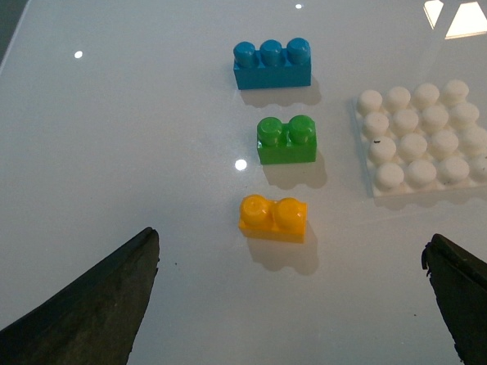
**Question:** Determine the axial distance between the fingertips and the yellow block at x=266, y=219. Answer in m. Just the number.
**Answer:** 0.159

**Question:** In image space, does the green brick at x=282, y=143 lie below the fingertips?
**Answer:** no

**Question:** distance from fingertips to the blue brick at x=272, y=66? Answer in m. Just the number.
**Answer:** 0.325

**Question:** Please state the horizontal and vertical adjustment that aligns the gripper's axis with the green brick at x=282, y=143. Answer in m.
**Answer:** right: 0.014, down: 0.073

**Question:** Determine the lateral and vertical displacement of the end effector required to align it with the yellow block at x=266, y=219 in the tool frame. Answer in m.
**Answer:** left: 0.004, down: 0.117

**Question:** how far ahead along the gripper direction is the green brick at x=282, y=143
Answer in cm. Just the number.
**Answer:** 23.0

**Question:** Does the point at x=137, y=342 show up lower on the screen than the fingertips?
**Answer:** yes

